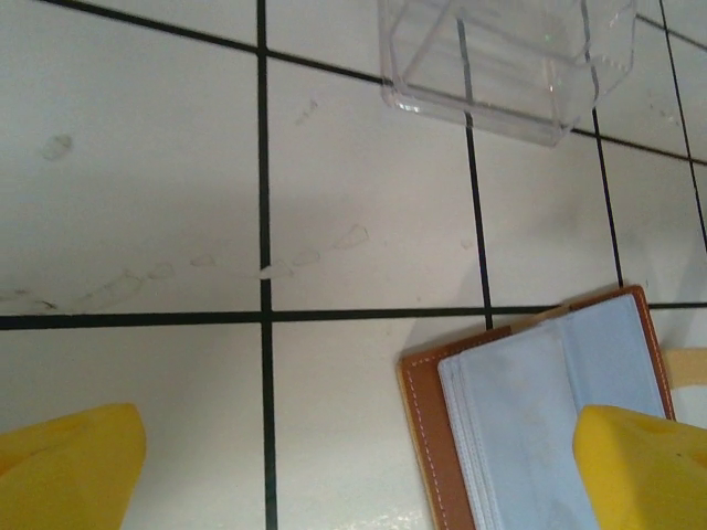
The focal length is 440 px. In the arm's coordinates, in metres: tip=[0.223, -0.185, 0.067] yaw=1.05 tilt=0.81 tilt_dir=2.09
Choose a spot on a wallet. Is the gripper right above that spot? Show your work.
Wallet: pixel (494, 398)
Going straight down, the gripper lands at: (273, 404)
Offset right in the picture ≈ 0.084 m
Offset up in the picture ≈ 0.000 m
Picture right, in the arm's axes = (cos(yaw), sin(yaw)) = (cos(1.05), sin(1.05)) = (0.498, 0.867)
Picture up, in the arm's axes = (-sin(yaw), cos(yaw)) = (-0.867, 0.498)
Move = offset right × picture right + offset up × picture up = 0.084 × (0.498, 0.867) + 0.000 × (-0.867, 0.498) = (0.042, 0.073) m
Goal = tip + move = (0.223, -0.185) + (0.042, 0.073) = (0.265, -0.112) m
Distance to move = √(0.042² + 0.073²) = 0.084 m
Lined up (within 0.02 m)? 0.084 ≥ 0.02, so no
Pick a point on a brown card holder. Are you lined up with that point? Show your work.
Brown card holder: pixel (418, 375)
Going straight down, the gripper lands at: (273, 404)
Offset right in the picture ≈ 0.055 m
Offset up in the picture ≈ 0.009 m
Picture right, in the arm's axes = (cos(yaw), sin(yaw)) = (cos(1.05), sin(1.05)) = (0.498, 0.867)
Picture up, in the arm's axes = (-sin(yaw), cos(yaw)) = (-0.867, 0.498)
Move = offset right × picture right + offset up × picture up = 0.055 × (0.498, 0.867) + 0.009 × (-0.867, 0.498) = (0.020, 0.052) m
Goal = tip + move = (0.223, -0.185) + (0.020, 0.052) = (0.243, -0.133) m
Distance to move = √(0.020² + 0.052²) = 0.056 m
Lined up (within 0.02 m)? 0.056 ≥ 0.02, so no
